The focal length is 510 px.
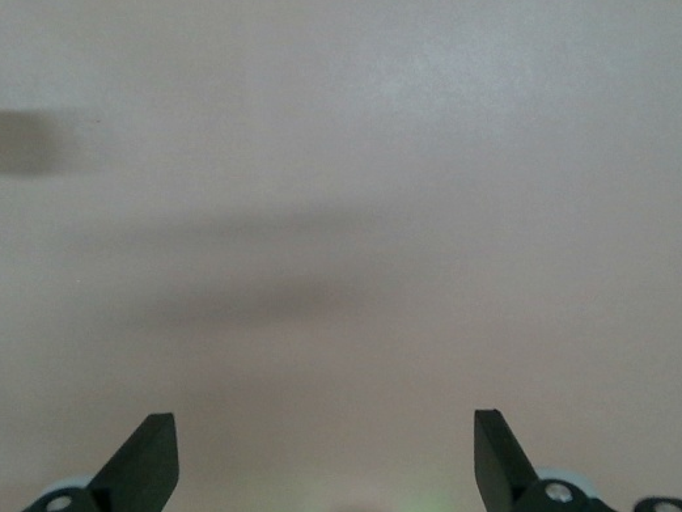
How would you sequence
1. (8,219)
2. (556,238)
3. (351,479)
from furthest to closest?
(351,479), (8,219), (556,238)

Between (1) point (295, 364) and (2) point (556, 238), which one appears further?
(1) point (295, 364)

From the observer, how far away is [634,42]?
21.66 inches

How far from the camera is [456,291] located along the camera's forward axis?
0.639 m

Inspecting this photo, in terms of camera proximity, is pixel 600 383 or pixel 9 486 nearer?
pixel 600 383

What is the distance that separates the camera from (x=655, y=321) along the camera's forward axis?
63.1 centimetres

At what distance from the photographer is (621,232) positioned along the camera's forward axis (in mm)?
606

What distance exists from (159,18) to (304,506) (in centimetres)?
66.8

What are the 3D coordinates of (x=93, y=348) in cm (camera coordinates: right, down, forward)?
(-33.1, 12.4, 69.3)

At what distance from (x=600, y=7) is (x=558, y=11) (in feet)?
0.153

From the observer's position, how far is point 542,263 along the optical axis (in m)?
0.622

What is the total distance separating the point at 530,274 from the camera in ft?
2.056

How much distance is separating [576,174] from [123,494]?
597 mm

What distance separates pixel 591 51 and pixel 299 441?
24.25 inches

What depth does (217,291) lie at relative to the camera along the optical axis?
66.0cm

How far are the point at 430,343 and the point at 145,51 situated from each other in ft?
1.636

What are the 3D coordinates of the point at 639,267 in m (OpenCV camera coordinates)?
(0.372, 0.015, 0.615)

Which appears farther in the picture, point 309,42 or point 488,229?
point 488,229

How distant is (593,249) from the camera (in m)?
0.614

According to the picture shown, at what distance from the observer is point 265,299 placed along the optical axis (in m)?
0.659

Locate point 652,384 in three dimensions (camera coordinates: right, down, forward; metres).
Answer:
(0.409, 0.168, 0.653)

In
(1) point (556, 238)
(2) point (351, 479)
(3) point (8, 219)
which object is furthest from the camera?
(2) point (351, 479)

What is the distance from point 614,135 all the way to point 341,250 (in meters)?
0.354
